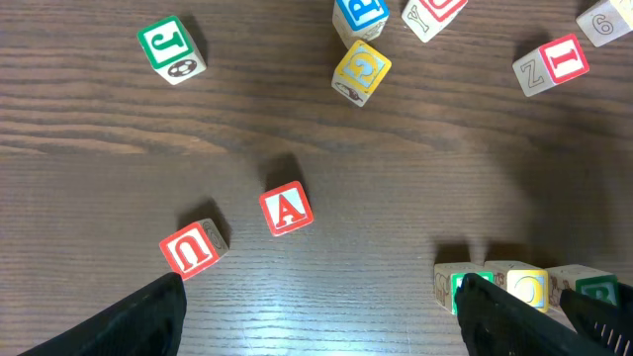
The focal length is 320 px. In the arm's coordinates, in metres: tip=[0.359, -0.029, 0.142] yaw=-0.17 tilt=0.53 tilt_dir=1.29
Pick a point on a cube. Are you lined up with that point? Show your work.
Cube: at (449, 272)
Going straight down, the gripper lands at: (304, 237)
Offset right in the image ≈ 0.102 m
Offset up in the image ≈ -0.022 m
Image right, in the arm's axes = (cos(yaw), sin(yaw)) = (cos(-0.17), sin(-0.17)) = (0.986, -0.169)
Image up, in the arm's axes = (-sin(yaw), cos(yaw)) = (0.169, 0.986)
Move = offset right · image right + offset up · image up = 0.102 · (0.986, -0.169) + (-0.022) · (0.169, 0.986) = (0.097, -0.039) m
Target = tip + move = (0.359, -0.029) + (0.097, -0.039) = (0.456, -0.068) m
Length of the move = √(0.097² + (-0.039)²) = 0.105 m
Lined up (within 0.02 m)? 0.105 ≥ 0.02, so no
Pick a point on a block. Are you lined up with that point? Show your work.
Block: at (168, 44)
Going straight down, the gripper lands at: (304, 237)
Offset right in the image ≈ -0.094 m
Offset up in the image ≈ 0.133 m
Image right, in the arm's axes = (cos(yaw), sin(yaw)) = (cos(-0.17), sin(-0.17)) = (0.986, -0.169)
Image up, in the arm's axes = (-sin(yaw), cos(yaw)) = (0.169, 0.986)
Move = offset right · image right + offset up · image up = -0.094 · (0.986, -0.169) + 0.133 · (0.169, 0.986) = (-0.070, 0.147) m
Target = tip + move = (0.359, -0.029) + (-0.070, 0.147) = (0.289, 0.118) m
Length of the move = √((-0.070)² + 0.147²) = 0.163 m
Lined up (within 0.02 m)? 0.163 ≥ 0.02, so no
